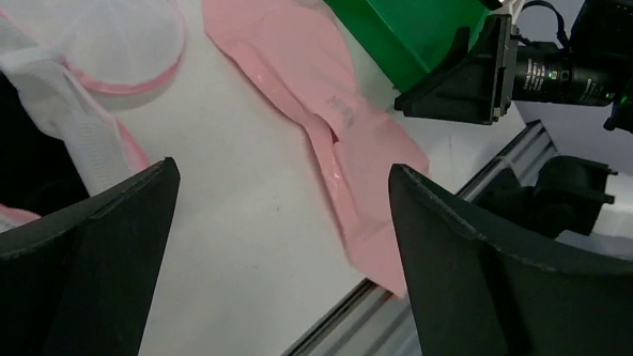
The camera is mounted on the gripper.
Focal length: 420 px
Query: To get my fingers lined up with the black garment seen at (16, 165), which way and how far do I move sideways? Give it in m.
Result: left: 0.167 metres
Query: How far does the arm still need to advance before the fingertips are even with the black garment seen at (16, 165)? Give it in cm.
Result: 5.6 centimetres
